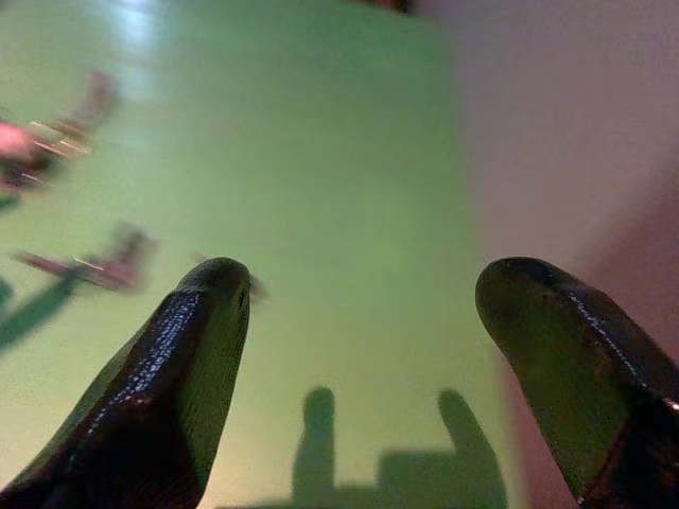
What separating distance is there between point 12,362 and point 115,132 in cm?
19.1

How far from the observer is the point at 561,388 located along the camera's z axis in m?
0.08

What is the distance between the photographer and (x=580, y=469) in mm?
72

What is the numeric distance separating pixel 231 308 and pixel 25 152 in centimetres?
28.6

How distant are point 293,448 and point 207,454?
0.16m

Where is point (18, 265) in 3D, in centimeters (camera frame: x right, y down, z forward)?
(-19.6, 0.7, 25.6)

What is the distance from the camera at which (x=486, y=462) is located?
22.8cm

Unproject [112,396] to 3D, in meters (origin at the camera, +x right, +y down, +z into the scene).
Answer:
(-0.031, 0.019, 0.058)

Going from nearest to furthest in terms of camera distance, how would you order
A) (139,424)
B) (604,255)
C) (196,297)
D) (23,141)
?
(139,424), (196,297), (604,255), (23,141)

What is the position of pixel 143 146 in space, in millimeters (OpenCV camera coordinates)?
(-156, -84, 333)

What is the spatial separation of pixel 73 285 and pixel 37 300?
2.0 centimetres

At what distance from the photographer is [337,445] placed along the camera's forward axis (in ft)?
0.74

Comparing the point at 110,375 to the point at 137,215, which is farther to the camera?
the point at 137,215

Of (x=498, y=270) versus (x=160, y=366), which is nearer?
(x=160, y=366)

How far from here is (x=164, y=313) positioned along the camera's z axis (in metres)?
0.07

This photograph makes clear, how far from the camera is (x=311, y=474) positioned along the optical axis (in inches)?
8.50

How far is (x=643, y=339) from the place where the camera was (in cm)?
6.7

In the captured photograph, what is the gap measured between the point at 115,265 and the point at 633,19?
32.1 centimetres

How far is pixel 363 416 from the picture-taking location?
0.23 metres

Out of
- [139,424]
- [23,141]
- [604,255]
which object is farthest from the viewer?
[23,141]

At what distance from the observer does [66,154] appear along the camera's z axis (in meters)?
0.31

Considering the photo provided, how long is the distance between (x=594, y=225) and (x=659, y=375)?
182 mm

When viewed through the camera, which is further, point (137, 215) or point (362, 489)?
point (137, 215)
